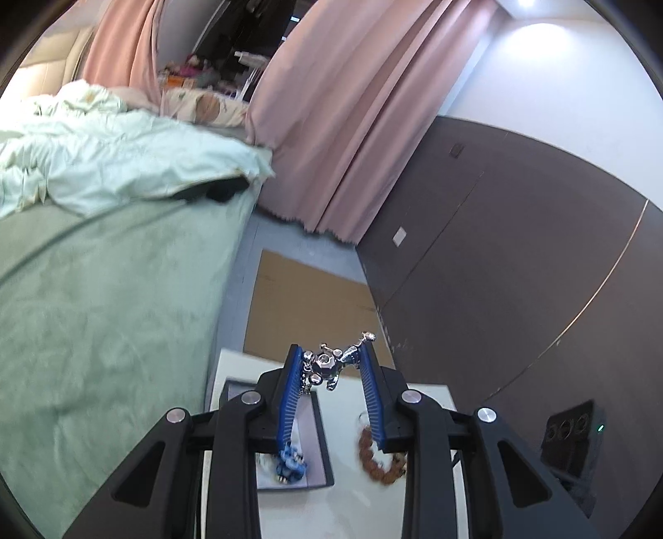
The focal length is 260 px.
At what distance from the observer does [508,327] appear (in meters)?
0.69

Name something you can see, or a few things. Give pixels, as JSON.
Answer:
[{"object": "white desk", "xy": [348, 509]}, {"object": "silver metal charm necklace", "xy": [327, 365]}]

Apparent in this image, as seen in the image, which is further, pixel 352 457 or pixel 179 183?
pixel 179 183

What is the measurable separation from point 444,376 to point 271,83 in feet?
5.32

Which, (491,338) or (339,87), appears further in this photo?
(339,87)

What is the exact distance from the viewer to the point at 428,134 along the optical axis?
4.690ft

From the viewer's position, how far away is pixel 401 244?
55.98 inches

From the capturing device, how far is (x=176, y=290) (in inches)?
14.08

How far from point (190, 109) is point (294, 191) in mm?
929

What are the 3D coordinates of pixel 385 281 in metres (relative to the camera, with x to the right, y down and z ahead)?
(0.316, -0.015, 1.463)

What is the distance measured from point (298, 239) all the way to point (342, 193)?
42.1 centimetres

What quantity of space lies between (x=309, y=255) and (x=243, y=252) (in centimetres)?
43.6

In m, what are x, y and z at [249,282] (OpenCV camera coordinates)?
(-0.377, -0.005, 1.132)

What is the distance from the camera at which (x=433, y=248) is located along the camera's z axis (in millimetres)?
1165

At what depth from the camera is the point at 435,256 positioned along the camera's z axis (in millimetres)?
1143

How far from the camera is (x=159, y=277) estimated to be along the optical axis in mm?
353

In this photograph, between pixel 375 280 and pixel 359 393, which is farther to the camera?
pixel 375 280

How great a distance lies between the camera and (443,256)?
1087 millimetres
